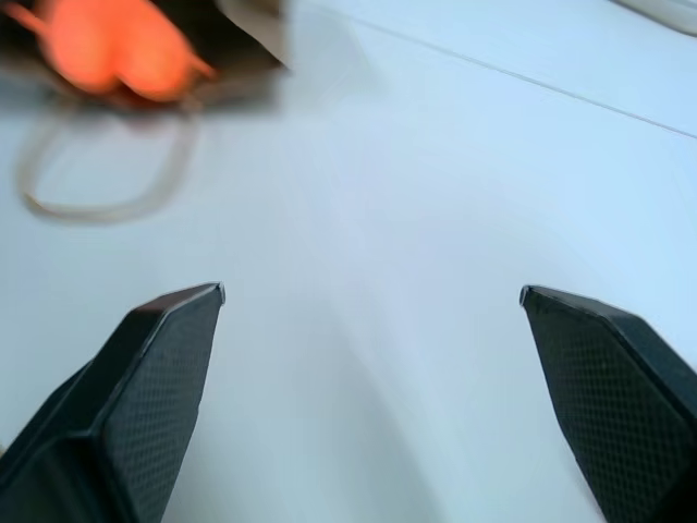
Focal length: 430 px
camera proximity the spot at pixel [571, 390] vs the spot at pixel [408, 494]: The spot at pixel [571, 390]
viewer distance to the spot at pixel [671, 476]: 58 mm
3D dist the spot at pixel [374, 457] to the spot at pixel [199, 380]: 83 mm
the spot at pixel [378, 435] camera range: 152 mm
